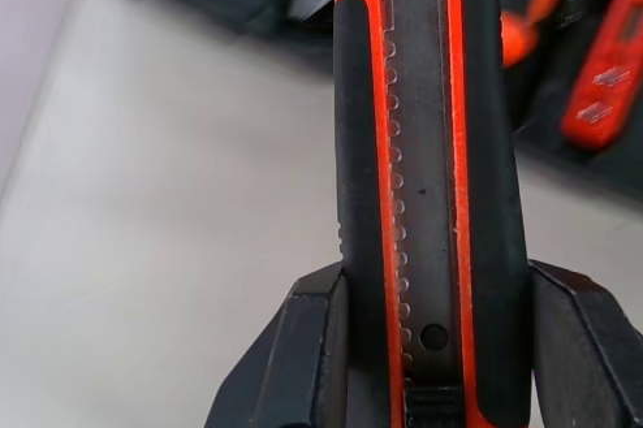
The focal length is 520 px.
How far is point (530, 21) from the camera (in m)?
0.164
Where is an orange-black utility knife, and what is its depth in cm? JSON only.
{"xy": [430, 211], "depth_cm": 9.5}
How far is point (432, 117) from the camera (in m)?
0.097
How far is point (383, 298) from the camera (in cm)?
9.4
